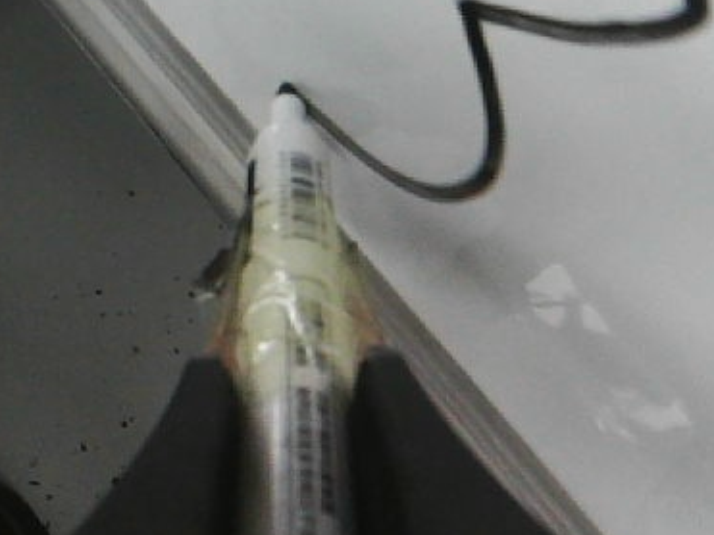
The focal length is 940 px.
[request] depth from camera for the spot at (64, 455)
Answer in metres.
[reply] Its depth is about 0.986 metres.
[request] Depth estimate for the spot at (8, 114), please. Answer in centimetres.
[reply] It's roughly 107.0 centimetres from the lens.
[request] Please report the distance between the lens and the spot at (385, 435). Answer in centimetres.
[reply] Looks like 9.5 centimetres.
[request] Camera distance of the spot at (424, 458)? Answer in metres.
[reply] Maybe 0.090 metres.
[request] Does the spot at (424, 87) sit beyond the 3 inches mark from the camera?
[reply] Yes
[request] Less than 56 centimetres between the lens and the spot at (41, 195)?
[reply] No
